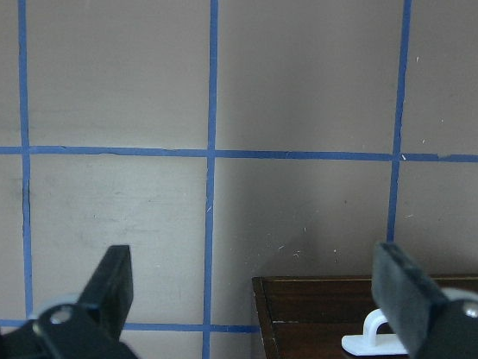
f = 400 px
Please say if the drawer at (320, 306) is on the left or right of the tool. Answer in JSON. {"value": "right"}
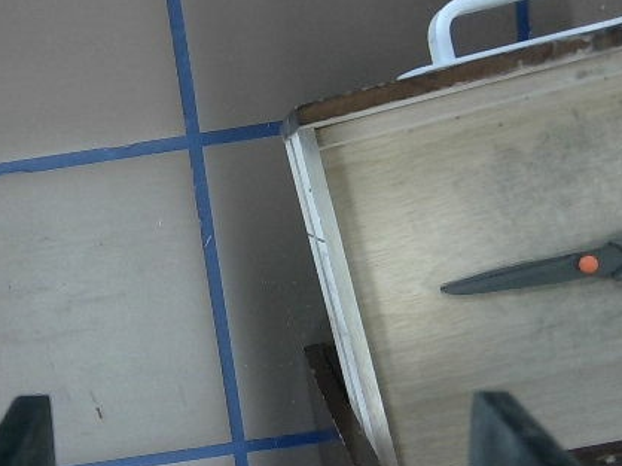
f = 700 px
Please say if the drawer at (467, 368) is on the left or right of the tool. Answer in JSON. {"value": "right"}
